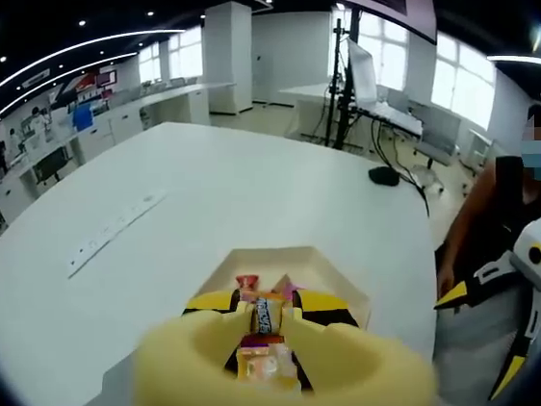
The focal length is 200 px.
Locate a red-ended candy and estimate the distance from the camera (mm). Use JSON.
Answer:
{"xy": [247, 281], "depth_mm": 244}

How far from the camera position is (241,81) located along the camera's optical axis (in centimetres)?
354.8

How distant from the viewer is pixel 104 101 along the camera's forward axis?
9.565ft

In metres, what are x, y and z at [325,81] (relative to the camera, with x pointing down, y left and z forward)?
(-2.540, -1.177, 3.601)

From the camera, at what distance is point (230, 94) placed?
11.609 feet

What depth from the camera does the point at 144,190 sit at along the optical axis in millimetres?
428

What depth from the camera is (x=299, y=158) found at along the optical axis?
1.850 feet

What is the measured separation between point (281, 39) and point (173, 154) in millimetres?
4465

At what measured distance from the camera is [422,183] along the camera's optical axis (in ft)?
6.265

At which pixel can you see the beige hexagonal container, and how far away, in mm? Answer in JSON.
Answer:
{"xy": [333, 274], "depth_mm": 246}

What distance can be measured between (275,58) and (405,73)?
2834mm

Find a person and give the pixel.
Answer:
[508, 243]

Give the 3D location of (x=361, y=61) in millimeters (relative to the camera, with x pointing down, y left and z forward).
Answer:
(-523, -342, 562)

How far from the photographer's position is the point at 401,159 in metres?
2.394

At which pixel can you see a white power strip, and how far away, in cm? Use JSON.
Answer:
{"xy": [116, 231], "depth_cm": 31.9}

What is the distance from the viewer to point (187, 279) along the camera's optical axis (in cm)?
25.9

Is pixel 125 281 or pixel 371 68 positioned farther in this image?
pixel 371 68

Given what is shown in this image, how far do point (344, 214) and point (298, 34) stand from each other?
4.589 metres

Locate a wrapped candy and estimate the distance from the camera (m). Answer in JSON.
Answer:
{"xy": [267, 315], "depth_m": 0.112}

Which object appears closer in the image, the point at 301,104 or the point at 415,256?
the point at 415,256

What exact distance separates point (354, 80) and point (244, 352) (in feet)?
2.366

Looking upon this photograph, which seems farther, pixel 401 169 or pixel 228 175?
pixel 401 169
